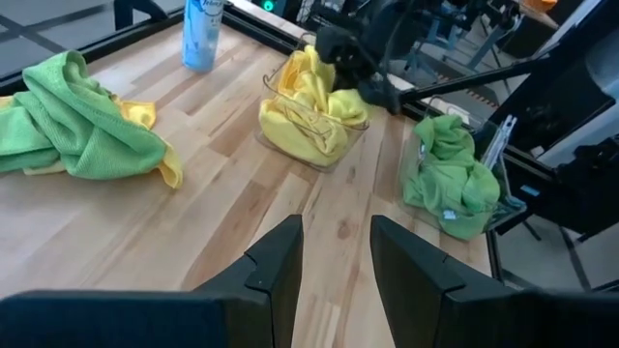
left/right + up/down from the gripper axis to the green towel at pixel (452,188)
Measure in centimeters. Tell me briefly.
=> Go 20.7 centimeters right and 12.7 centimeters down.
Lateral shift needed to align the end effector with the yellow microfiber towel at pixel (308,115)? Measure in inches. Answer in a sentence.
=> The lateral shift required before the jaws line up with the yellow microfiber towel at pixel (308,115) is 0.7 inches left.
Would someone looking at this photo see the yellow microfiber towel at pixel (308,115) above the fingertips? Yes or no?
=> Yes.
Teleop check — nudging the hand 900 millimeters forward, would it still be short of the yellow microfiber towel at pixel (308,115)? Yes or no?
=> no
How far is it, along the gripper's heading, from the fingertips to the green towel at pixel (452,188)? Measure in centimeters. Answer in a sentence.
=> The fingertips would come level with the green towel at pixel (452,188) after a forward move of 35.5 centimeters.
